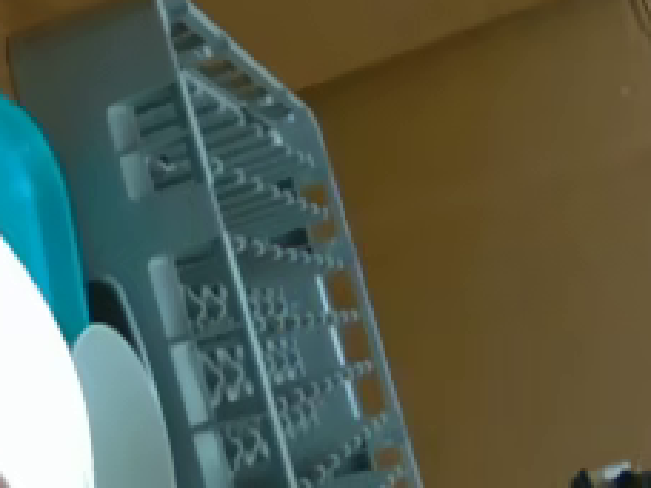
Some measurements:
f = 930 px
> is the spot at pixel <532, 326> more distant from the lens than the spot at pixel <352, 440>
yep
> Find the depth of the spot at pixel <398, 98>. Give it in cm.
Close to 118.2 centimeters.
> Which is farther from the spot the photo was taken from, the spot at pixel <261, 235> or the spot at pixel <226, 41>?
My answer is the spot at pixel <261, 235>.
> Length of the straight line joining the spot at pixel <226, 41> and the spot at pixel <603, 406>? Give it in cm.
Straight line: 63.5 centimeters.
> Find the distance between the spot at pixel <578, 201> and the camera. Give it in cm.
Around 112.6 centimeters.
